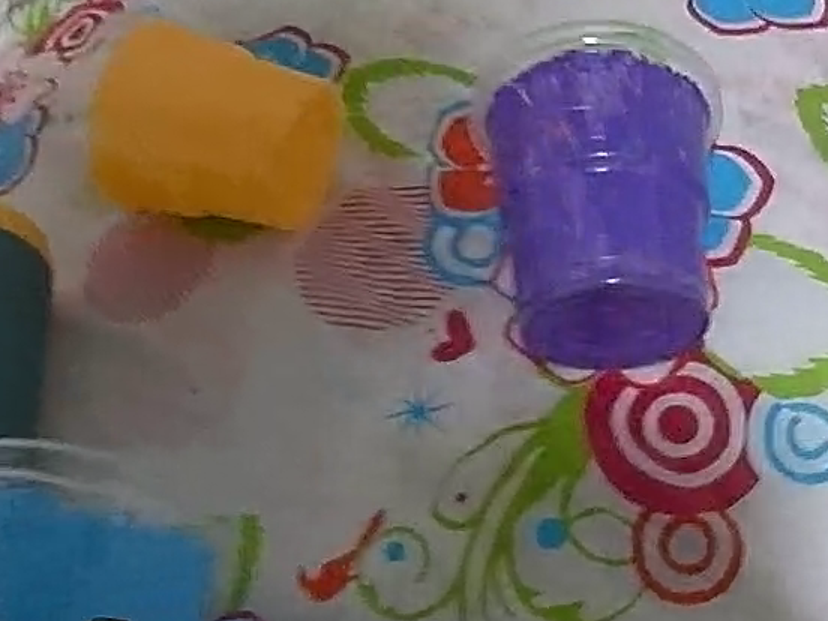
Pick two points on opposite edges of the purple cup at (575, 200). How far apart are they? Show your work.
True size: about 5.8 cm
Opposite edges: (497, 203), (710, 196)
Size in pixels = sqrt((710 - 497)^2 + (203 - 196)^2) = 213 px
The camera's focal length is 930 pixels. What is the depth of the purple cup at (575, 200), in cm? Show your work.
Depth = focal length * true size / size in pixels = 930 * 5.8 / 213 = 25.3 cm
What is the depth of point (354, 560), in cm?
24.3
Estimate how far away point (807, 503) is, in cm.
24.1
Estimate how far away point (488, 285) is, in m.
0.292
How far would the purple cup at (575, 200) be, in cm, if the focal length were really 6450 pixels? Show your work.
Depth = focal length * true size / size in pixels = 6450 * 5.8 / 213 = 175.6 cm
